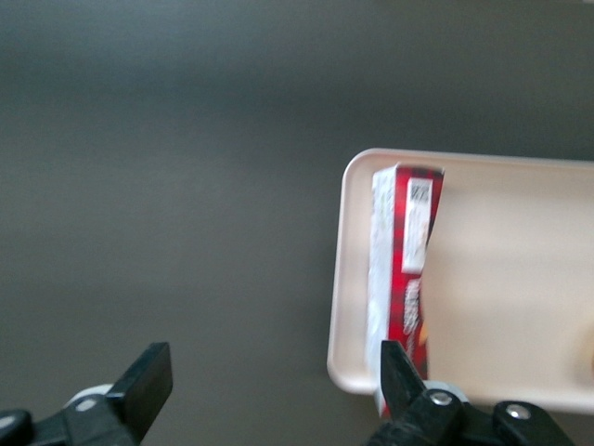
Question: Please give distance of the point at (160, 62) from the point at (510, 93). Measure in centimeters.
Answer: 38.4

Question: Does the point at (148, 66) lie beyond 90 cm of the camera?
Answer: No.

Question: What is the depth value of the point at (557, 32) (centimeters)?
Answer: 37.9

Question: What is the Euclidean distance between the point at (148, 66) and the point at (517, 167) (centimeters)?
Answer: 41.9

